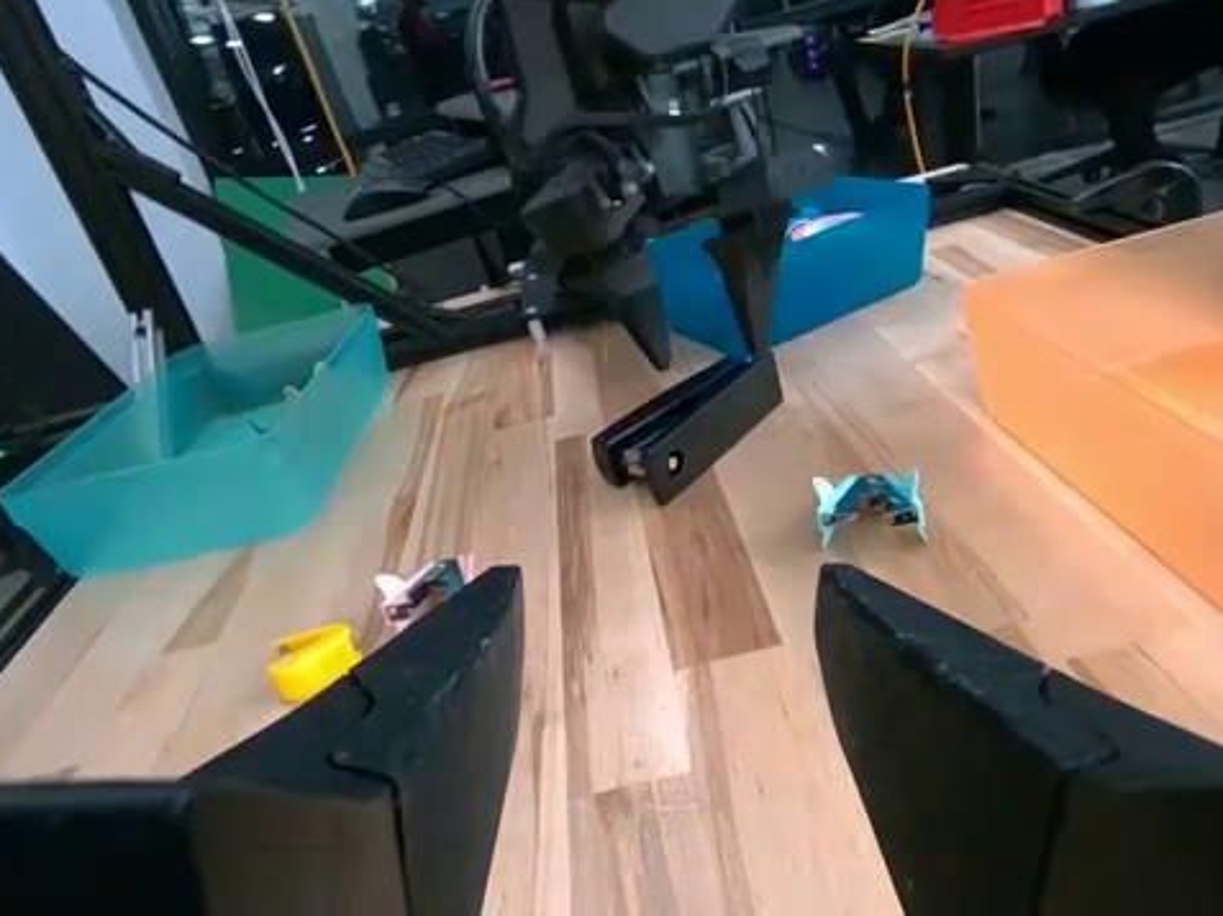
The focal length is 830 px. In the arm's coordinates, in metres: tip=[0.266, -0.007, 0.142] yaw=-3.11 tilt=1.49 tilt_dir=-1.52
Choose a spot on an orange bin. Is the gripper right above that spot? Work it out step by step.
Orange bin: at (1188, 350)
Going straight down, the gripper lands: below the picture
Gap right in the picture: about 0.271 m
Gap up in the picture: about 0.327 m
Picture right, in the arm's axes = (cos(yaw), sin(yaw)) = (cos(-3.11), sin(-3.11)) = (-1.000, -0.032)
Picture up, in the arm's axes = (-sin(yaw), cos(yaw)) = (0.032, -1.000)
Move = gap right * picture right + gap up * picture up = 0.271 * (-1.000, -0.032) + 0.327 * (0.032, -1.000) = (-0.261, -0.336) m
New position = tip + move = (0.266, -0.007) + (-0.261, -0.336) = (0.005, -0.343) m
Length of the move = sqrt((-0.261)^2 + (-0.336)^2) = 0.425 m
Lined up (within 0.02 m)? 0.425 >= 0.02, so no
